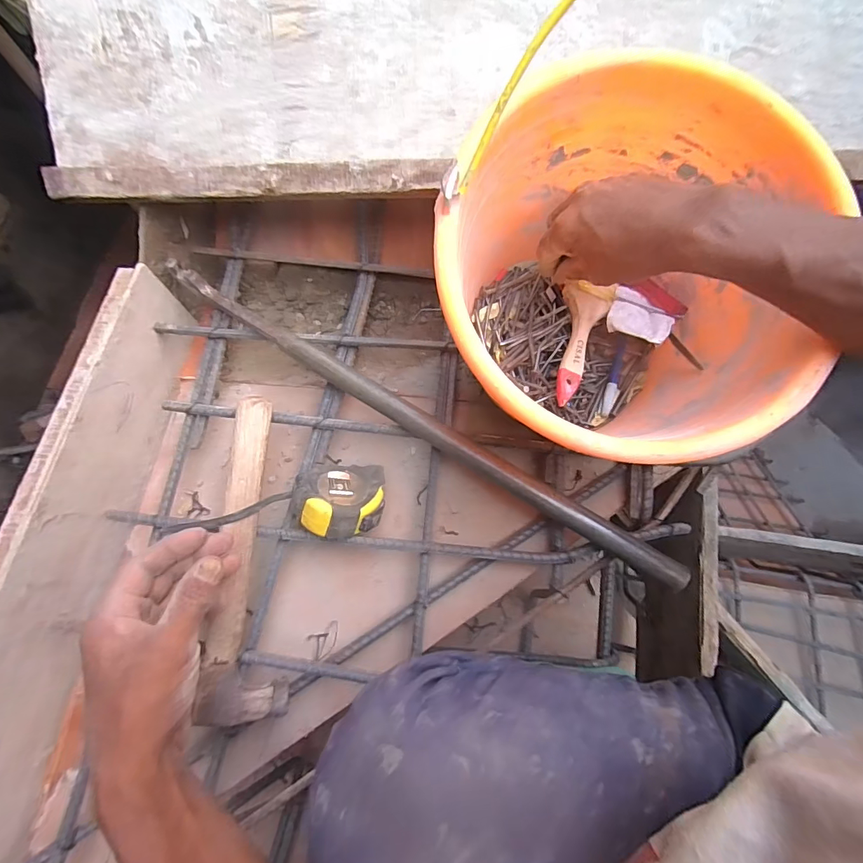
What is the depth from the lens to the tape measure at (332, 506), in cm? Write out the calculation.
Edge pixels: (291, 504), (384, 503)
True size parallel to the image plane ≈ 9.7 cm
Apparent size = sqrt((384 - 291)^2 + (504 - 503)^2) = 93 px
Focal length ≈ 430 px
Depth = focal length * true size / apparent size = 430 * 9.7 / 93 = 44.8 cm
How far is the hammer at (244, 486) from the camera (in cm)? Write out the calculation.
Edge pixels: (240, 400), (240, 725)
True size parallel to the image plane ≈ 31.1 cm
Apparent size = 725 - 400 = 325 px
Depth = focal length * true size / apparent size = 430 * 31.1 / 325 = 41.1 cm
